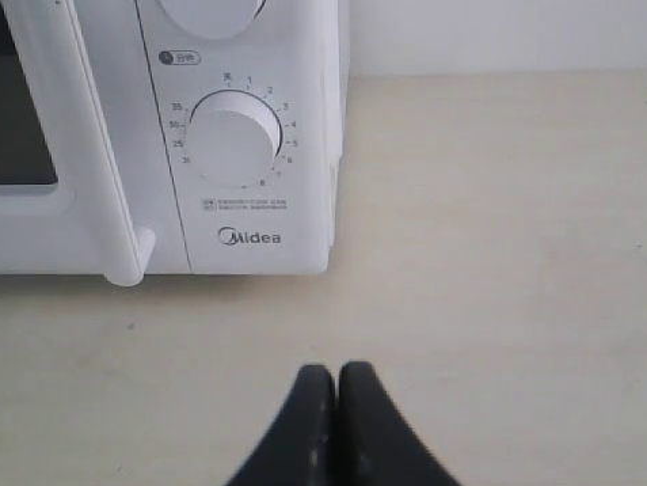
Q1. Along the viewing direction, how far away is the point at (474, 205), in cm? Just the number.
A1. 47.6

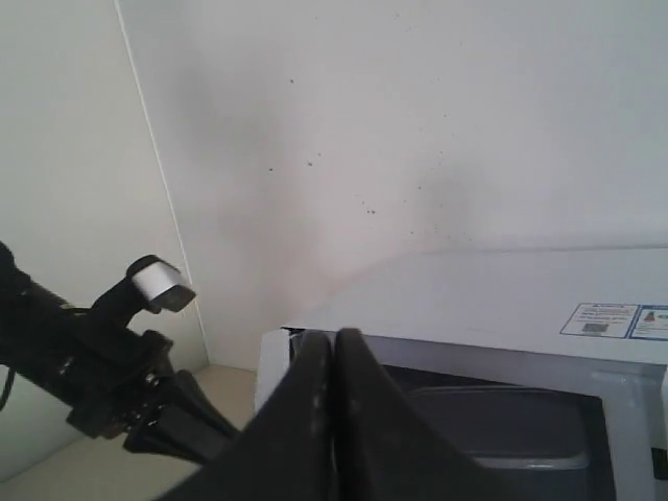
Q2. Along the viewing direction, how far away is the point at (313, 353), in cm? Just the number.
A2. 10.1

